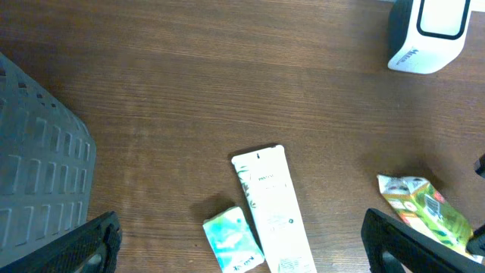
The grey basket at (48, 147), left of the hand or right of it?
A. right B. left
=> B.
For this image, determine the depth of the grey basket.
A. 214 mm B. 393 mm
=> A.
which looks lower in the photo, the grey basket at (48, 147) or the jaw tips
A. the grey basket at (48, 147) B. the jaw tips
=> B.
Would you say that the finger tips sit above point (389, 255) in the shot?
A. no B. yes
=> B.
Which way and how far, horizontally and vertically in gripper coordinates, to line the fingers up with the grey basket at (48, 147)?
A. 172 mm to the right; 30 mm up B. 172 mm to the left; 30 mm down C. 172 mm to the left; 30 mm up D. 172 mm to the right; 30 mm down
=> B.
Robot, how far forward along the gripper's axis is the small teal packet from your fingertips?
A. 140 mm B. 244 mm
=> A.
